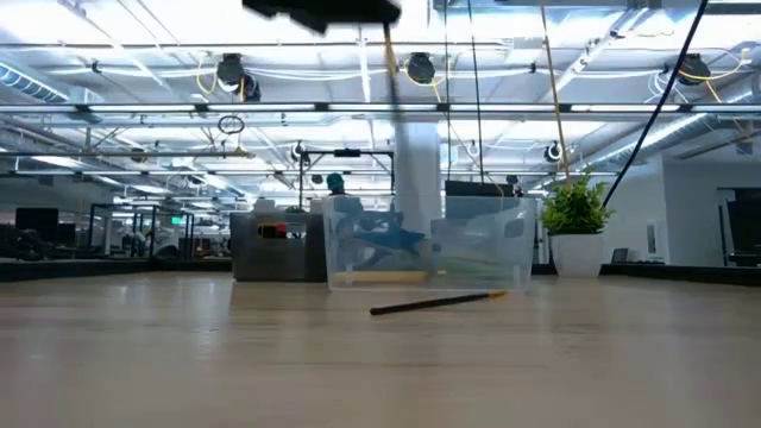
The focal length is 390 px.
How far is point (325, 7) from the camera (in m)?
0.233
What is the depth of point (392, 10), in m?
0.237
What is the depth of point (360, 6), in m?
0.233
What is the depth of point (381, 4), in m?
0.233
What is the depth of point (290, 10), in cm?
23.3
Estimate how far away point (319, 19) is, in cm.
25.4
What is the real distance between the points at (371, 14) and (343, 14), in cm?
1.7
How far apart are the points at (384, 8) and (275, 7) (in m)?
0.065
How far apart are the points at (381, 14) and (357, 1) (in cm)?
1.6
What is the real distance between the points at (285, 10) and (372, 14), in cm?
5.3
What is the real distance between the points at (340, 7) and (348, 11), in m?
0.005
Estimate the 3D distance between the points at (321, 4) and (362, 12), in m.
0.024
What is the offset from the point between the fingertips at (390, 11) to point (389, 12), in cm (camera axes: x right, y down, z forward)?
-0.1, 0.2, -0.3
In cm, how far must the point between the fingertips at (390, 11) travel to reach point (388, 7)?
0.5
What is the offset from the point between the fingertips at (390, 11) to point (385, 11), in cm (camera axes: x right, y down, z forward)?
-0.3, 0.2, -0.4
